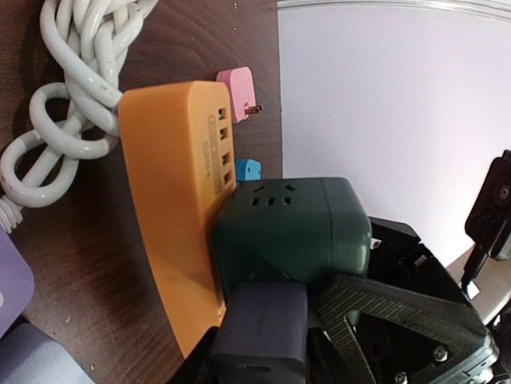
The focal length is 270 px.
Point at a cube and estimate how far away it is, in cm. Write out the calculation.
Position in the image: (291, 227)
Edge pixels: (213, 243), (369, 219)
Span in the image = √((369 − 213)² + (243 − 219)²) = 158 px
Real span ≈ 5.5 cm
Depth = focal length × real span ÷ span in the image = 270 × 5.5 ÷ 158 = 9.4 cm
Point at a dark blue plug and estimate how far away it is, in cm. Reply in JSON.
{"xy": [259, 328], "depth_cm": 7.4}
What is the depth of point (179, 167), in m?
0.09
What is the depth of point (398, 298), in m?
0.09
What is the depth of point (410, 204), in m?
0.51
